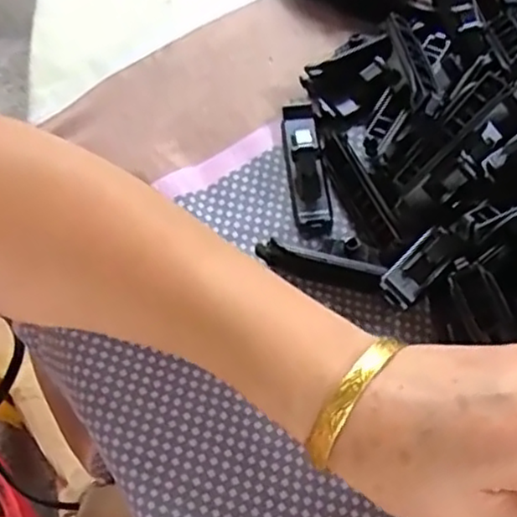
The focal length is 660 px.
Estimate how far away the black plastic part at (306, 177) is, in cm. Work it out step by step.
Edges: (294, 103), (316, 236)
Physical size ~ 6.7 cm
Size in the image = sqrt((316 - 294)**2 + (236 - 103)**2) = 135 px
Distance = focal length * physical size / size in the image = 660 * 6.7 / 135 = 32.8 cm
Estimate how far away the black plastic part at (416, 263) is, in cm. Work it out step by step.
Edges: (450, 232), (388, 300)
Physical size ~ 4.1 cm
Size in the image = sqrt((450 - 388)**2 + (300 - 232)**2) = 92 px
Distance = focal length * physical size / size in the image = 660 * 4.1 / 92 = 29.4 cm
